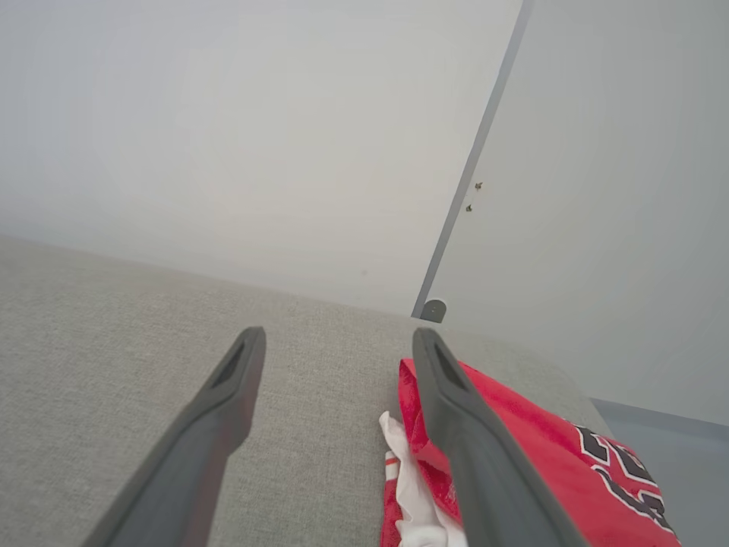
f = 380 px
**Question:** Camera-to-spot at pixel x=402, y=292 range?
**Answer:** 65.3 centimeters

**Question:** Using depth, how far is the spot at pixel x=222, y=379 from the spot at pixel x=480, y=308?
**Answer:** 74.9 centimeters

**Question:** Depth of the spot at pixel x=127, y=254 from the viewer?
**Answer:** 60.5 centimeters

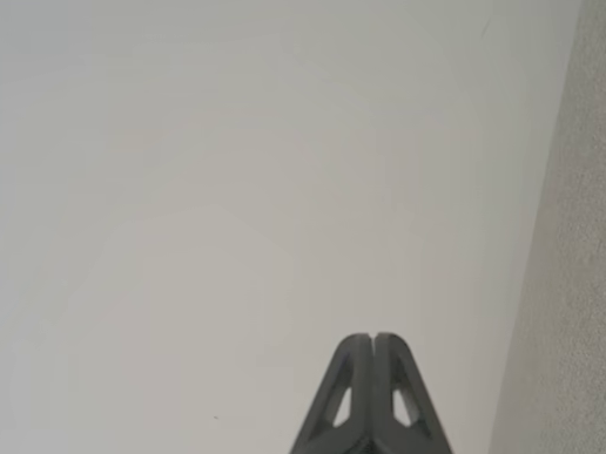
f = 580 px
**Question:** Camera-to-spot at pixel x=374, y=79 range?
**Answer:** 52.7 centimeters

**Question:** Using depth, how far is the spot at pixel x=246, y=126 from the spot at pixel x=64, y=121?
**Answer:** 16.3 centimeters

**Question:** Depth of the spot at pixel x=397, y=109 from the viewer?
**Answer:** 53.6 centimeters

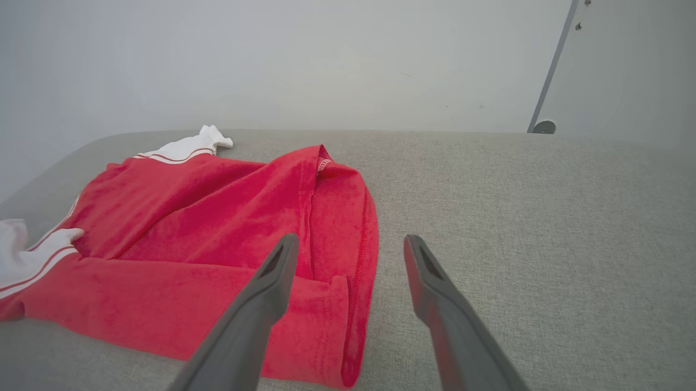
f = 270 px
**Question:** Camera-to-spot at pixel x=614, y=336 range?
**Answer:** 17.6 centimeters

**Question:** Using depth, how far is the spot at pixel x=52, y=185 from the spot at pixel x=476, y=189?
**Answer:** 64.8 centimeters

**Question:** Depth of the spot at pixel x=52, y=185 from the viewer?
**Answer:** 42.9 centimeters

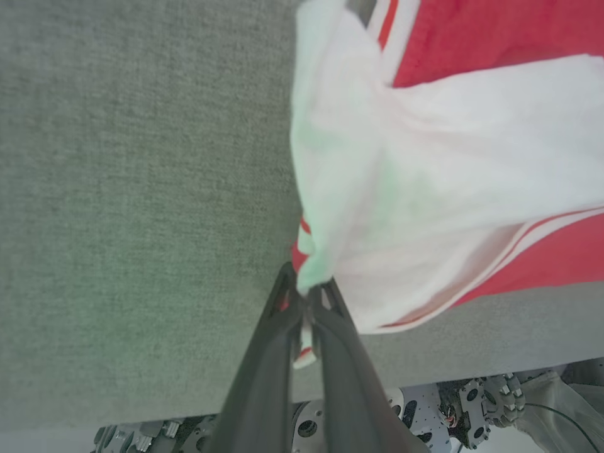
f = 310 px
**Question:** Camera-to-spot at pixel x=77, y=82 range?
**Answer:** 8.5 centimeters

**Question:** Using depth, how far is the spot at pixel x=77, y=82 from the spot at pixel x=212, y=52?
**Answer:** 3.9 centimeters

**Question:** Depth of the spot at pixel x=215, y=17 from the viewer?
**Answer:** 8.8 centimeters

